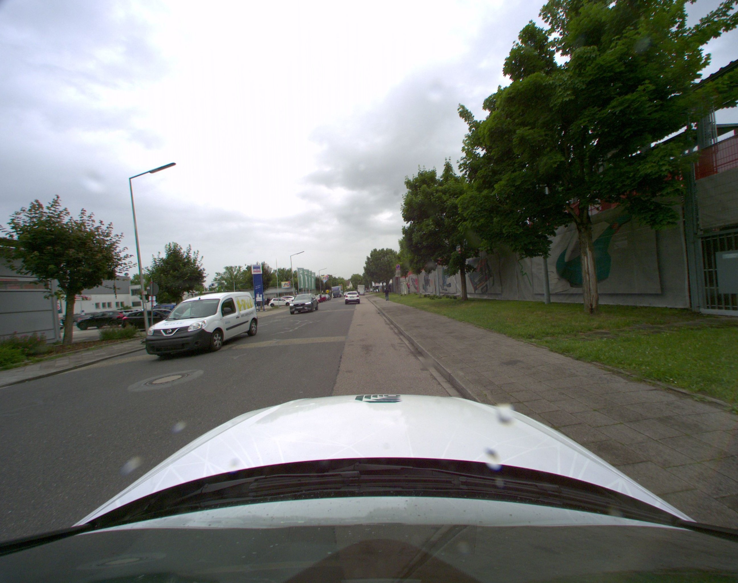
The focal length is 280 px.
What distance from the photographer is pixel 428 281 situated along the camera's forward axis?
35.5m

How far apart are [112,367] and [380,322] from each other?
9.39 m

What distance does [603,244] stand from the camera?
9931mm

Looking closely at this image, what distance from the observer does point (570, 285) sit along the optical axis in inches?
459

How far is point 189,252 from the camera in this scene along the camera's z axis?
76.6 feet

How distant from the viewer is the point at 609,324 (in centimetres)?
663

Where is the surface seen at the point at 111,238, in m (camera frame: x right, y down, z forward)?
(-13.33, -2.60, 14.00)

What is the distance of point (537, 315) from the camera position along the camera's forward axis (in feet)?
28.4

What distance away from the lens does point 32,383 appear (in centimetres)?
689

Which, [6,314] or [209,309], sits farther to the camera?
[6,314]

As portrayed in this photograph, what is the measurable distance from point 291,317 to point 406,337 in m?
12.4

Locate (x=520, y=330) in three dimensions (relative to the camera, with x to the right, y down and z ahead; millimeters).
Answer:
(3590, 992, 6788)

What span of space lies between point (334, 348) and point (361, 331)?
301cm

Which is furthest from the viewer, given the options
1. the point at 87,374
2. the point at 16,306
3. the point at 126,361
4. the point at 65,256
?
the point at 16,306

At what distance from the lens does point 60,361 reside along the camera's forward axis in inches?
381

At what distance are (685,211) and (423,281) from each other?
102 ft

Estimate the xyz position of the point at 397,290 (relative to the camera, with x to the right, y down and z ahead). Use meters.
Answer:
(5.69, 0.05, 65.83)

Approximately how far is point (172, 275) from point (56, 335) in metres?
7.73

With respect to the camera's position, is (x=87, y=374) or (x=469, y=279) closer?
(x=87, y=374)

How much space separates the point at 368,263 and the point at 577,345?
58055 mm

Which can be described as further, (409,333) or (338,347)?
(409,333)

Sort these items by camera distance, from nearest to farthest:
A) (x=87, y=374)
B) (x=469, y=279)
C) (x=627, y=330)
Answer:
(x=627, y=330), (x=87, y=374), (x=469, y=279)

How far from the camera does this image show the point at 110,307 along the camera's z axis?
75840 mm
